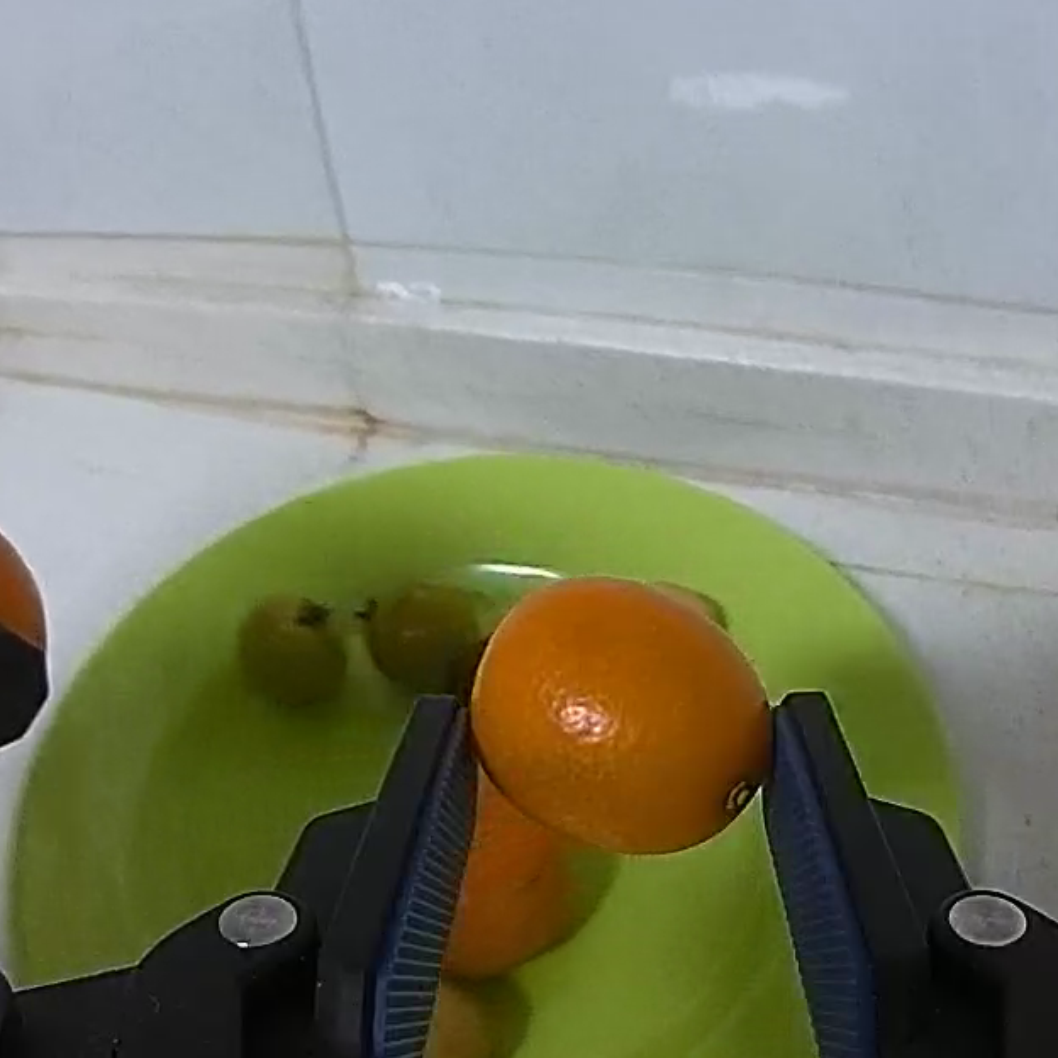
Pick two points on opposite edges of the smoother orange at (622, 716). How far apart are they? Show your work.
Physical size ≈ 3.1 cm
Endpoints: (578, 840), (668, 591)
Size in pixels = √((668 − 578)² + (840 − 591)²) = 265 px
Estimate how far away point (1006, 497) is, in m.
0.290
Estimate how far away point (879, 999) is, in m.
0.071
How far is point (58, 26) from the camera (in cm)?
28.9
